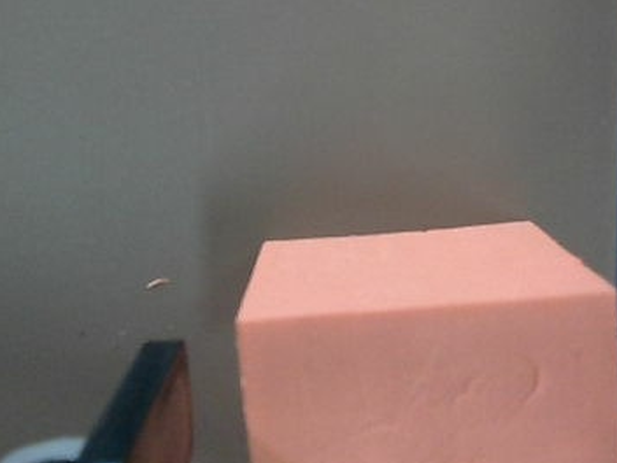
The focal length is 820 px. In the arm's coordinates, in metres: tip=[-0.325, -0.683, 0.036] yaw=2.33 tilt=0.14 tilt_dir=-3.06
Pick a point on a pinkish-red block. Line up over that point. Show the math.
Pinkish-red block: pixel (432, 372)
Going straight down, the gripper lands at: (432, 362)
Gap right in the image ≈ -0.004 m
Gap up in the image ≈ 0.009 m
Image right, in the arm's axes = (cos(yaw), sin(yaw)) = (cos(2.33), sin(2.33)) = (-0.688, 0.725)
Image up, in the arm's axes = (-sin(yaw), cos(yaw)) = (-0.725, -0.688)
Move = gap right · image right + gap up · image up = -0.004 · (-0.688, 0.725) + 0.009 · (-0.725, -0.688) = (-0.004, -0.009) m
Goal = tip + move = (-0.325, -0.683) + (-0.004, -0.009) = (-0.329, -0.692) m
Length of the move = √((-0.004)² + (-0.009)²) = 0.010 m
Already lined up (within 0.02 m)? 0.010 < 0.02, so yes
